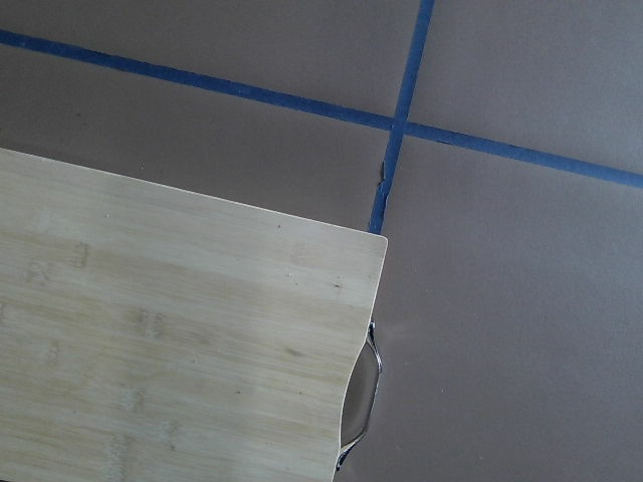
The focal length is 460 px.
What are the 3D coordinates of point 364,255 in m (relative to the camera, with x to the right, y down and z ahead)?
(0.031, 0.012, 0.352)

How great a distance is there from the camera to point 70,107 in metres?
0.354

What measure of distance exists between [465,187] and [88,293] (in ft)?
0.976

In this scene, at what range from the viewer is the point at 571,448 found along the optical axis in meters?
0.370

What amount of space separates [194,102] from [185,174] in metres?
0.055

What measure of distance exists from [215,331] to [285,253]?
7.9 cm

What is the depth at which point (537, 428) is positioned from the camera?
1.212 feet

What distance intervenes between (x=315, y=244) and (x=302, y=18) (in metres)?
0.175

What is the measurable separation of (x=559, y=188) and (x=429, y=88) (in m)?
0.129

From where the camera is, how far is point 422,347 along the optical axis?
0.365 metres

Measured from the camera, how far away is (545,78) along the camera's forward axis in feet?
1.193

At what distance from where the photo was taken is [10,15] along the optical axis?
0.352 m

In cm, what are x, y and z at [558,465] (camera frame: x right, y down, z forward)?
(18.8, 18.1, 37.0)

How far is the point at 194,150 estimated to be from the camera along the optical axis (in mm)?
357

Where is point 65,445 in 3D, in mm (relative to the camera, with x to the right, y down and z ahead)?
(-194, 156, 350)

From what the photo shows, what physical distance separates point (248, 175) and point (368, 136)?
0.320 ft

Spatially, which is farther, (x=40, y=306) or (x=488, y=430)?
(x=488, y=430)

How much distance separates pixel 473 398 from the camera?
0.367 meters

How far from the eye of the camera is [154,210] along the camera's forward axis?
34.7 cm
